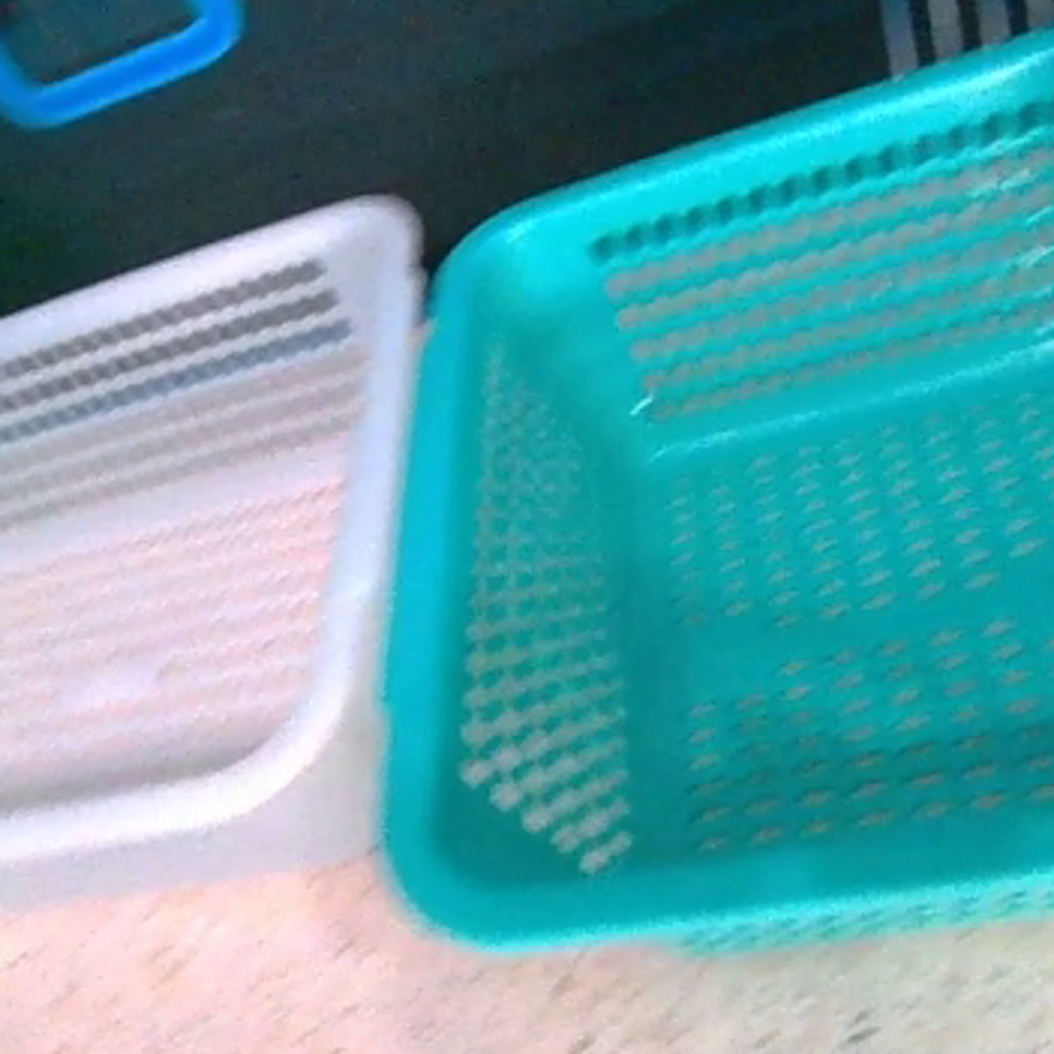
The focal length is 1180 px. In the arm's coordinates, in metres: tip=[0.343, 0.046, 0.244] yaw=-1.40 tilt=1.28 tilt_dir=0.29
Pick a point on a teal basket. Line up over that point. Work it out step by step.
Teal basket: at (917, 523)
Going straight down, the gripper lands: below the picture
Error right in the picture ≈ 0.062 m
Error up in the picture ≈ 0.228 m
Picture right, in the arm's axes = (cos(yaw), sin(yaw)) = (cos(-1.40), sin(-1.40)) = (0.170, -0.985)
Picture up, in the arm's axes = (-sin(yaw), cos(yaw)) = (0.985, 0.170)
Move = error right · picture right + error up · picture up = 0.062 · (0.170, -0.985) + 0.228 · (0.985, 0.170) = (0.235, -0.022) m
New position = tip + move = (0.343, 0.046) + (0.235, -0.022) = (0.578, 0.024) m
Distance to move = √(0.235² + (-0.022)²) = 0.236 m
Lined up before moving (within 0.02 m)? 0.236 ≥ 0.02, so no
